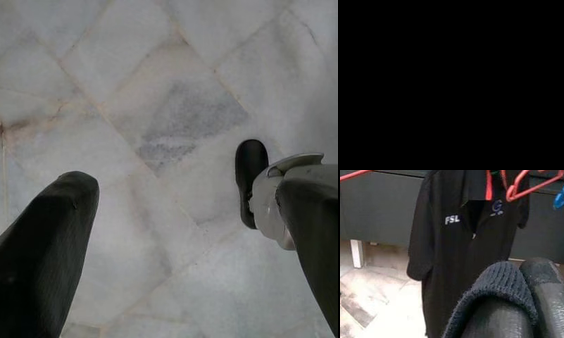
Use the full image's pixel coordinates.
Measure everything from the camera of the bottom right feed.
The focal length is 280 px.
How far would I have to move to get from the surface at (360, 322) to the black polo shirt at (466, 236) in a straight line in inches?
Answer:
25.5
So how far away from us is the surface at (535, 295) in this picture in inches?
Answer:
2.8
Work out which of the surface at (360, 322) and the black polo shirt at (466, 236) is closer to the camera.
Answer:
black polo shirt at (466, 236)
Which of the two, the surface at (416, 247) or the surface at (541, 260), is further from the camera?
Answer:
surface at (416, 247)
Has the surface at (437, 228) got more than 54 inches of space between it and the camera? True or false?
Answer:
False
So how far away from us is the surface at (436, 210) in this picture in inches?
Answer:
26.4
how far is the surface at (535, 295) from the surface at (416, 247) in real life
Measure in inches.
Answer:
25.9
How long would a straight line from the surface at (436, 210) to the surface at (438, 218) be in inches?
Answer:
0.8
